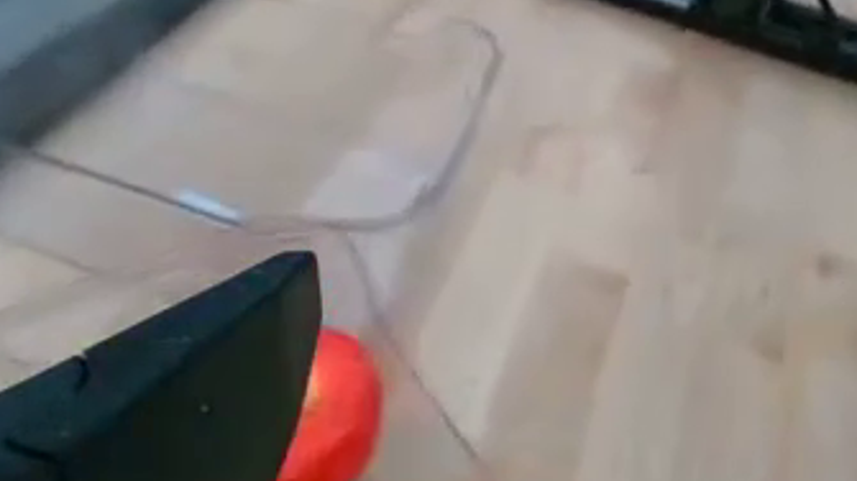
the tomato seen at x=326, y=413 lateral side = Left.
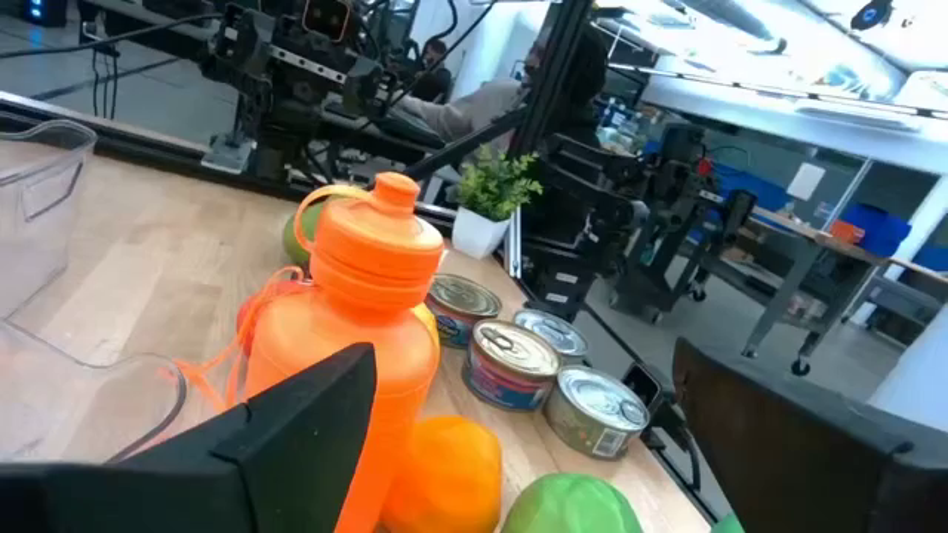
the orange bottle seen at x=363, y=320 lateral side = Left.
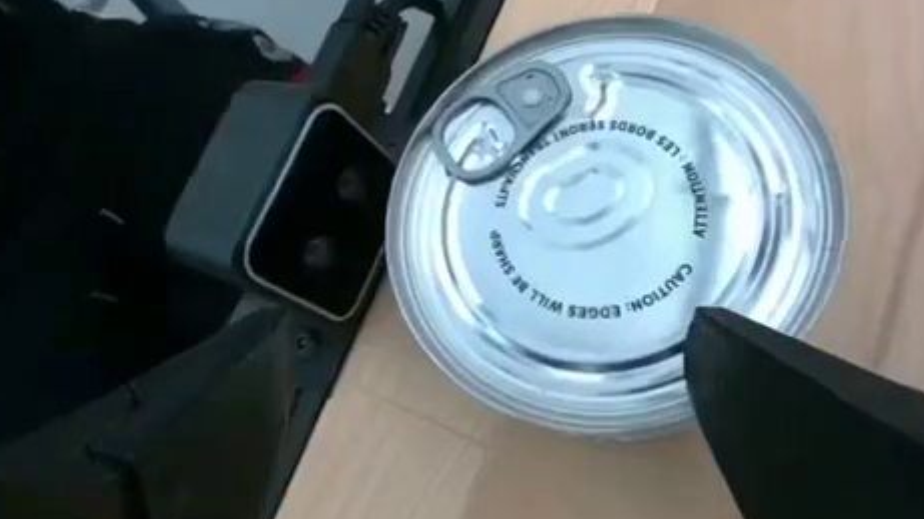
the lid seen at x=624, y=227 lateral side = Right.
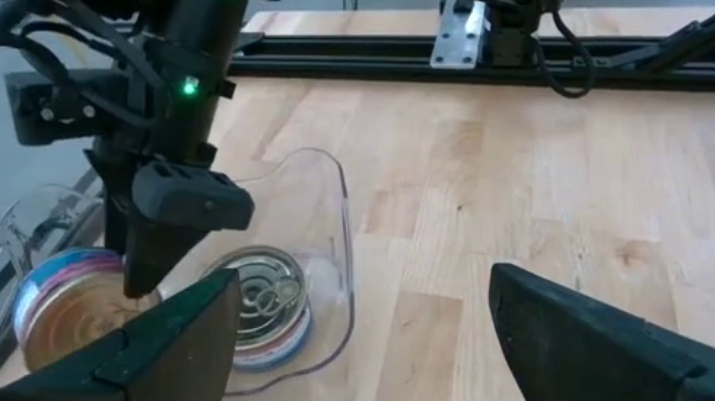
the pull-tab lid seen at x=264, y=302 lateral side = Left.
